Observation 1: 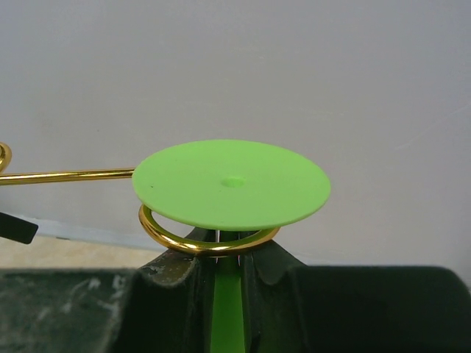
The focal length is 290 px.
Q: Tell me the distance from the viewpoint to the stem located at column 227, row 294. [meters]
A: 0.104
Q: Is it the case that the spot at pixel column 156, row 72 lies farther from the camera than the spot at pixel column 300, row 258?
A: no
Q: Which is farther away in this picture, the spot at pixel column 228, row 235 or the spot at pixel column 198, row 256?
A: spot at pixel column 228, row 235
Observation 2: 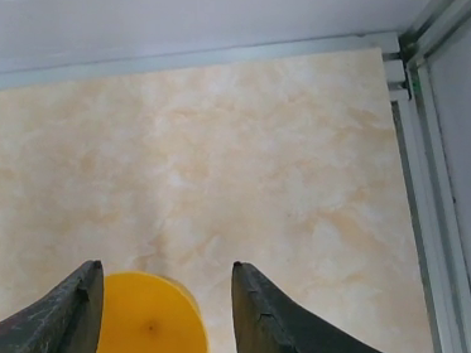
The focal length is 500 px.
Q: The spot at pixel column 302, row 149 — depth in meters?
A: 0.455
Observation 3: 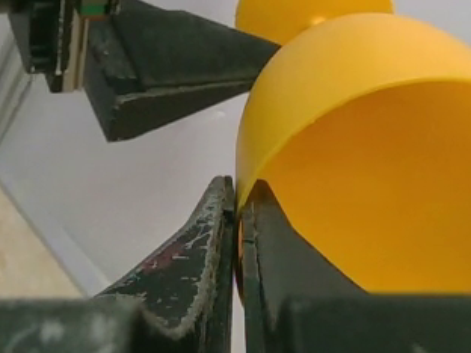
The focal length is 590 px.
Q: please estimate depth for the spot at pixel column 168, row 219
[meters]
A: 0.634
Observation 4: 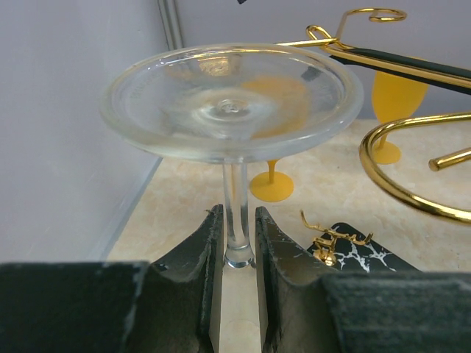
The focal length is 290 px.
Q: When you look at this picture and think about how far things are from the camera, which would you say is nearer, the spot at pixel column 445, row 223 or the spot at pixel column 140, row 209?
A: spot at pixel column 445, row 223
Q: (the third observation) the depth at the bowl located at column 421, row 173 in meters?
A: 0.182
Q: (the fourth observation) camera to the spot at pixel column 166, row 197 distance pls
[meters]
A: 0.503
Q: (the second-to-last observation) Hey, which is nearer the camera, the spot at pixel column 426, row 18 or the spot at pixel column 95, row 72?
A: spot at pixel column 95, row 72
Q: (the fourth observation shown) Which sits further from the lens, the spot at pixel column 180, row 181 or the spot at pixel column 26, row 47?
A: spot at pixel column 180, row 181
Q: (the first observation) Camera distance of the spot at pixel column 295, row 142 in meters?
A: 0.379
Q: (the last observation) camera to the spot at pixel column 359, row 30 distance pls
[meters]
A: 0.575
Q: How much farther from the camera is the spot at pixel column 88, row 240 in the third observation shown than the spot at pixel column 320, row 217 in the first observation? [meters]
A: 0.274
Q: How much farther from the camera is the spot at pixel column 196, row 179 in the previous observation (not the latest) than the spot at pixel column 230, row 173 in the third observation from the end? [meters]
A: 0.162
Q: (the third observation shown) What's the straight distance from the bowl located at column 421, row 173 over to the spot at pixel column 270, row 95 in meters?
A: 0.062
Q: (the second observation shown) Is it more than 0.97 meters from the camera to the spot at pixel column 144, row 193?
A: no
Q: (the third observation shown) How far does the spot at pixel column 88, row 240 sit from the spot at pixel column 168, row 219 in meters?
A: 0.123
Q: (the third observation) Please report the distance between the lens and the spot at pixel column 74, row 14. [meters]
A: 0.167
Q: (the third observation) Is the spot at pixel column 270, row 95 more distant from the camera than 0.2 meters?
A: no
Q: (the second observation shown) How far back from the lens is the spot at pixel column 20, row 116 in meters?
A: 0.441
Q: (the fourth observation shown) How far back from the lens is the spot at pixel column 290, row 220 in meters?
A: 0.443
